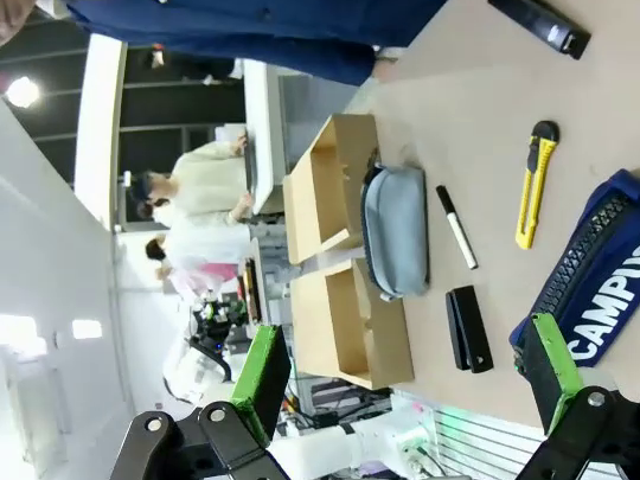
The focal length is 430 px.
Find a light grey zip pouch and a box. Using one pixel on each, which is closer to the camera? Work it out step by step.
Light grey zip pouch: at (394, 199), depth ≈ 67.2 cm
Box: at (322, 187), depth ≈ 96.6 cm
Compare the depths: 67.2 < 96.6
Closer: light grey zip pouch
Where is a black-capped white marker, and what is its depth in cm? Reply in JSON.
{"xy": [441, 189], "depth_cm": 62.9}
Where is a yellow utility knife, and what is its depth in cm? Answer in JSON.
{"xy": [543, 140], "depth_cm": 43.4}
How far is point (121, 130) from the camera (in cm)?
567.4
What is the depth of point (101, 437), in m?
3.135
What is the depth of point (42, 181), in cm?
302.1
